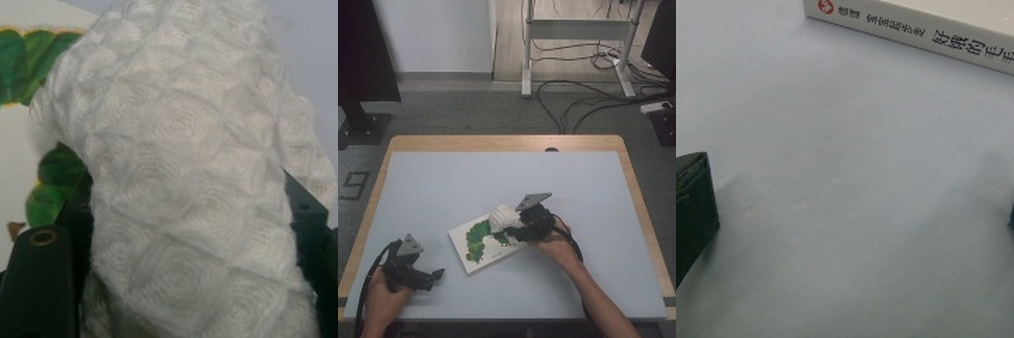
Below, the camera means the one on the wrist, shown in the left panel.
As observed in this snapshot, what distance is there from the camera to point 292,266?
0.216ft

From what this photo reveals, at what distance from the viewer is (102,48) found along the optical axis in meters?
0.080

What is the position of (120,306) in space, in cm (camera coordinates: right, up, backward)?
(-0.9, -2.6, -6.4)

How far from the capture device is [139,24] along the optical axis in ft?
0.267

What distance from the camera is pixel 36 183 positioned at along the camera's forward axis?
0.118 m

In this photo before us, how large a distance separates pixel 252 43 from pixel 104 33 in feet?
0.123

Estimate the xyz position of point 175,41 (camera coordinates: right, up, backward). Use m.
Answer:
(0.001, 0.030, -0.078)

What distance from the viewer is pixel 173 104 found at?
0.070 m

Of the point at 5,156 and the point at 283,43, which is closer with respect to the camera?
the point at 5,156

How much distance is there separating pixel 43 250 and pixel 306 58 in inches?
5.91

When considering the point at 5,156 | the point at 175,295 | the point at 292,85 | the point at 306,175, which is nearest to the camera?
the point at 175,295

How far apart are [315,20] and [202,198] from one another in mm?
155

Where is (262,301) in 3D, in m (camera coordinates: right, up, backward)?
(0.016, -0.023, -0.060)

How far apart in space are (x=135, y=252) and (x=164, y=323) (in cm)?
1.3

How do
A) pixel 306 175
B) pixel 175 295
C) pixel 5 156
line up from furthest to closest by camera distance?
pixel 5 156
pixel 306 175
pixel 175 295

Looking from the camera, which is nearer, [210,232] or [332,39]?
[210,232]

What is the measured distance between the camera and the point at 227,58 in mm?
78

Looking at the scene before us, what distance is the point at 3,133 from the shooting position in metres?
0.125

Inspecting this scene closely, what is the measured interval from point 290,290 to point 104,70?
0.200ft

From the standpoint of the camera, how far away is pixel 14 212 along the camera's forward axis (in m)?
0.113

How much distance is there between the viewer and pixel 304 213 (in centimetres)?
7.3

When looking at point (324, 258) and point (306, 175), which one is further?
point (306, 175)
